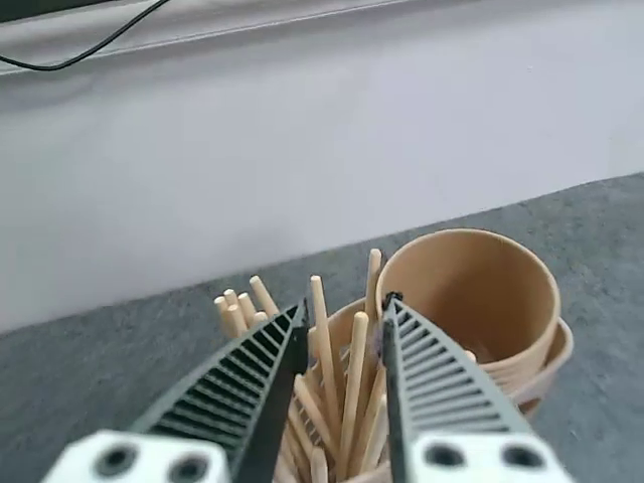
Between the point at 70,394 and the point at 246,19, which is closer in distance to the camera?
the point at 246,19

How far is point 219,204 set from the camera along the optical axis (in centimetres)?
43.5

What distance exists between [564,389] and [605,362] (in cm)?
4.6

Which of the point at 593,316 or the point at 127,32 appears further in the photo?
the point at 593,316

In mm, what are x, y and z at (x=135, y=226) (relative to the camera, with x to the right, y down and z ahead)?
(-174, -11, 426)

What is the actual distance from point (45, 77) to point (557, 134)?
0.476 meters

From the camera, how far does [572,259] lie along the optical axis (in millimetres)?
456

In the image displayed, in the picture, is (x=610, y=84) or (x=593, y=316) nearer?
(x=593, y=316)

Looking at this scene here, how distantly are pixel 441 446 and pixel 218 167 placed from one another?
1.210ft

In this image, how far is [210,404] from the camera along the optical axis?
9.3cm

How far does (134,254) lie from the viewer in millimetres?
443

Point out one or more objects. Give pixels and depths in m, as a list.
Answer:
- pale wall (303, 132): 0.413 m
- cups (468, 292): 0.245 m

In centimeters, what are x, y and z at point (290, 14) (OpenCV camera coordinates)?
(-2.3, -16.4, 33.4)

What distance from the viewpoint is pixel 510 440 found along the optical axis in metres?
0.076

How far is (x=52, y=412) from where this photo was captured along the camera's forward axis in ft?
1.261

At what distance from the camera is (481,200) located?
0.513 metres

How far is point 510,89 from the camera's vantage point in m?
0.437

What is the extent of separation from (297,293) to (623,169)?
408mm
